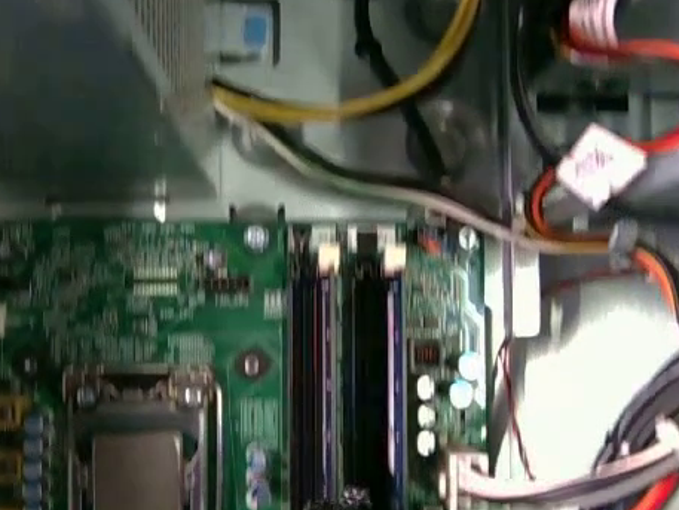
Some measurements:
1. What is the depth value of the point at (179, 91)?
Close to 5.2 inches.
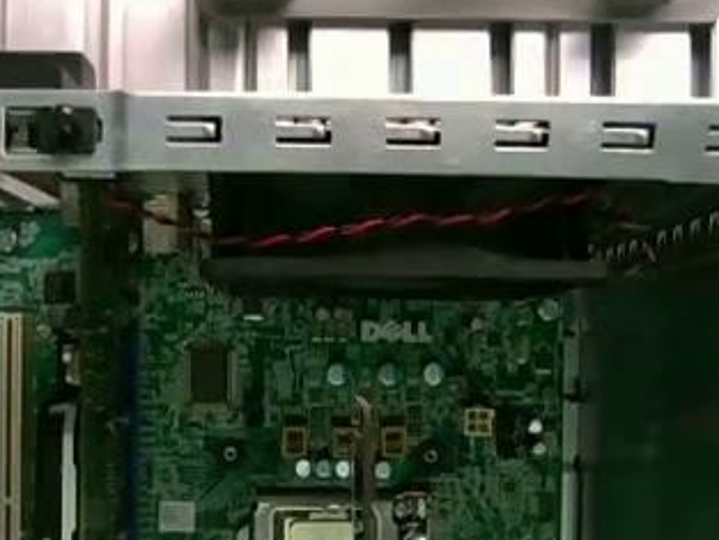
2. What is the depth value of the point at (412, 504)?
Close to 13.2 inches.
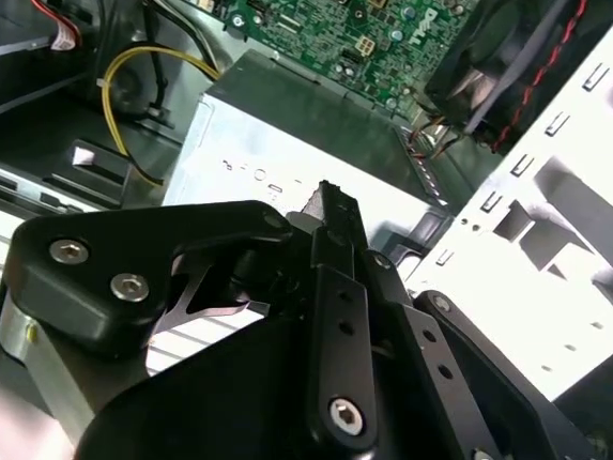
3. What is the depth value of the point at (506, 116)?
Close to 7.8 inches.
